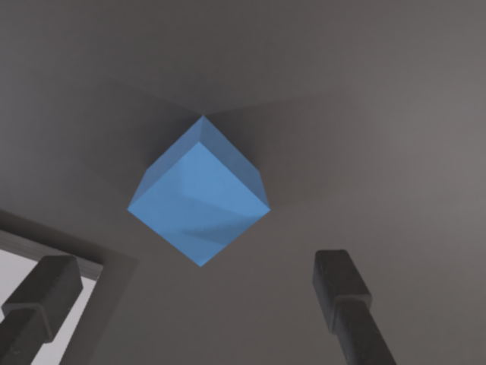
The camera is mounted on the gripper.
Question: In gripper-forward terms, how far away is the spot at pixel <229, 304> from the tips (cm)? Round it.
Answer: 3 cm

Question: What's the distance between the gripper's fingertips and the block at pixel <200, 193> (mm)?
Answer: 25 mm

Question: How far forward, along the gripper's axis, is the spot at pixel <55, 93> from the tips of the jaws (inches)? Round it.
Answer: 1 in

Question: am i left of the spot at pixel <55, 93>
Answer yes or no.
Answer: no

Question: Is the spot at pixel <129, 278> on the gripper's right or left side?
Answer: left

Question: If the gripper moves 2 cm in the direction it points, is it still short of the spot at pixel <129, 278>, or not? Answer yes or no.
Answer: yes

